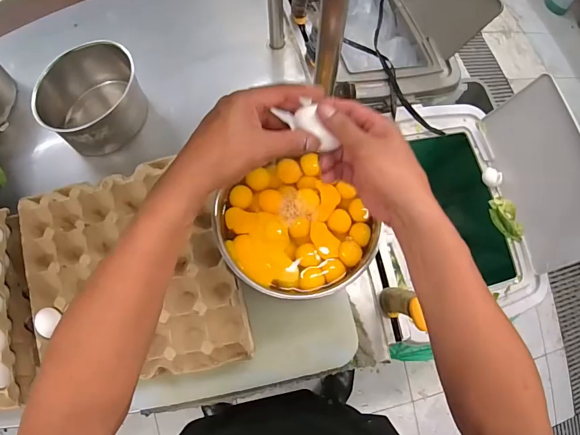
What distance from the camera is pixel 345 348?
55.9cm

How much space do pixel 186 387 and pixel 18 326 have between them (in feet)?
0.894

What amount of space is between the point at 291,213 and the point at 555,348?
4.999ft

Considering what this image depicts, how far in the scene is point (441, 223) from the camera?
1.121ft

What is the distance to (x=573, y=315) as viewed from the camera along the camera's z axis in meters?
1.494

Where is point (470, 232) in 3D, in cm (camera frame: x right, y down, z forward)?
(55.5, 3.2, 121.3)

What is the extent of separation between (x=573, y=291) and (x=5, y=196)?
2.046m

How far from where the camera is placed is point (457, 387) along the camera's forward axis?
335 millimetres

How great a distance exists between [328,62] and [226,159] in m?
0.166

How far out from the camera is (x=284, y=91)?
0.384 meters

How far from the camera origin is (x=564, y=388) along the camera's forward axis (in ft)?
4.446

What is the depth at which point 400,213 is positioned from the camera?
1.158 ft

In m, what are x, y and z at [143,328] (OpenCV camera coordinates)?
(-0.117, 0.087, 0.315)

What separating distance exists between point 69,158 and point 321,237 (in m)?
0.495

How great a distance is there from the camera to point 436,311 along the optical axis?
0.348 m

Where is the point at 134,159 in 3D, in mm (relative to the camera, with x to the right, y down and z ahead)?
(-276, -110, 719)

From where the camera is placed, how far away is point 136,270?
316mm
